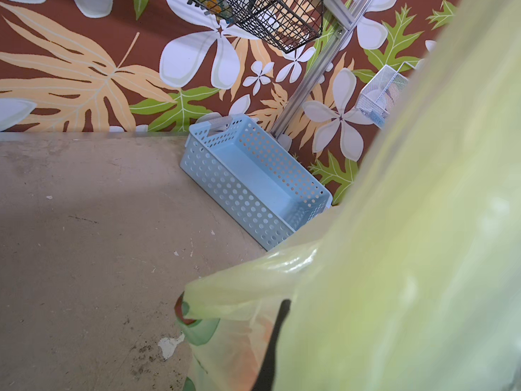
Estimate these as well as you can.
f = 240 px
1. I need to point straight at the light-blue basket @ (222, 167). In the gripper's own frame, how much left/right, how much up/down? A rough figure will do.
Move 12 cm left and 8 cm down.
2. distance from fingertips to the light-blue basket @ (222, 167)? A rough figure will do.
That's about 35 cm.
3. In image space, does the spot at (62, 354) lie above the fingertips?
No.
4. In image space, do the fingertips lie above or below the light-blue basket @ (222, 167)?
In the 2D image, the fingertips are below the light-blue basket @ (222, 167).
